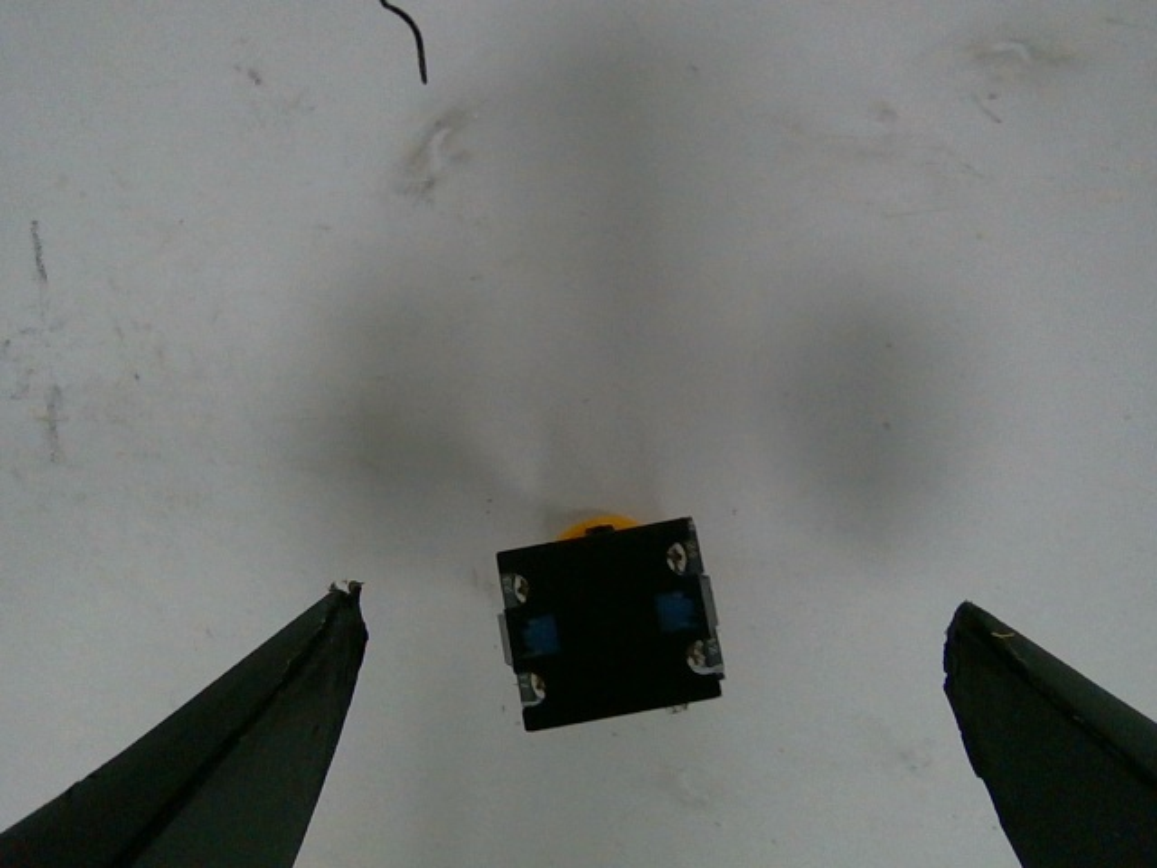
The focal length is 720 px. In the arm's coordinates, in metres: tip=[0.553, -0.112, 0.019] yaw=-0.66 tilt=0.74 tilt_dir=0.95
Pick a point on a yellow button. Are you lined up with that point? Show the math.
Yellow button: pixel (610, 621)
Where the gripper would land, going straight down: (635, 596)
Offset right in the image ≈ -0.004 m
Offset up in the image ≈ -0.004 m
Image right, in the arm's axes = (cos(yaw), sin(yaw)) = (cos(-0.66), sin(-0.66)) = (0.790, -0.613)
Image up, in the arm's axes = (-sin(yaw), cos(yaw)) = (0.613, 0.790)
Move = offset right · image right + offset up · image up = -0.004 · (0.790, -0.613) + (-0.004) · (0.613, 0.790) = (-0.006, -0.001) m
New position = tip + move = (0.553, -0.112) + (-0.006, -0.001) = (0.547, -0.113) m
Length of the move = √((-0.006)² + (-0.001)²) = 0.006 m
Lined up (within 0.02 m)? 0.006 < 0.02, so yes
